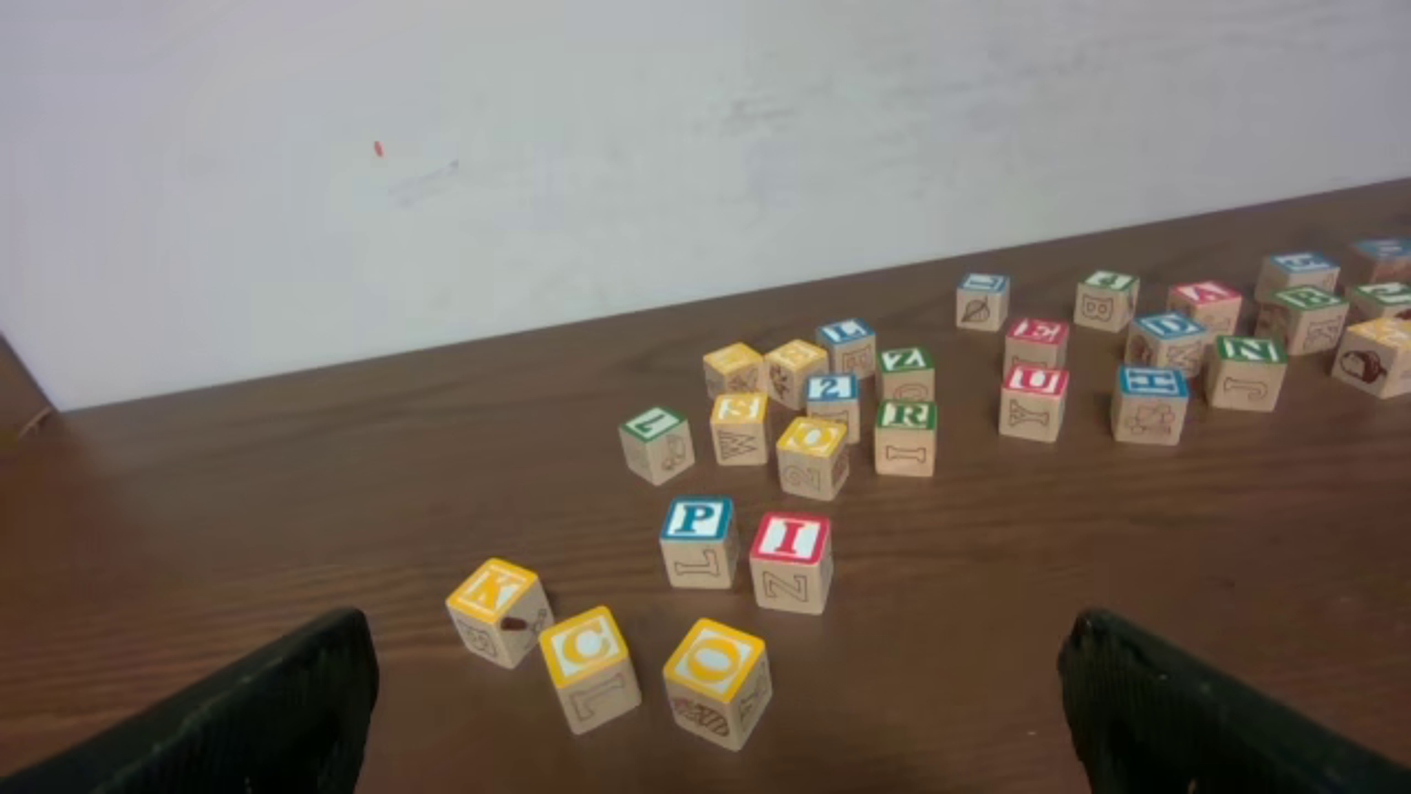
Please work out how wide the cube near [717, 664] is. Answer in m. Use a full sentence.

From the image, the width of the cube near [717, 664] is estimated at 0.040 m.

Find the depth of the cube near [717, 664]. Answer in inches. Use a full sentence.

The cube near [717, 664] lies at roughly 10.3 in from the camera.

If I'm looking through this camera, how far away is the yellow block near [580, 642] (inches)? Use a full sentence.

From where the picture was taken, the yellow block near [580, 642] is about 11.0 in away.

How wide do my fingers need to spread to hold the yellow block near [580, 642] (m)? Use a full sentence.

Width-wise, the yellow block near [580, 642] comes in at 0.029 m.

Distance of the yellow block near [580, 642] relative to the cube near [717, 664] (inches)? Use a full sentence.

The distance separating the cube near [717, 664] and the yellow block near [580, 642] is roughly 2.2 in.

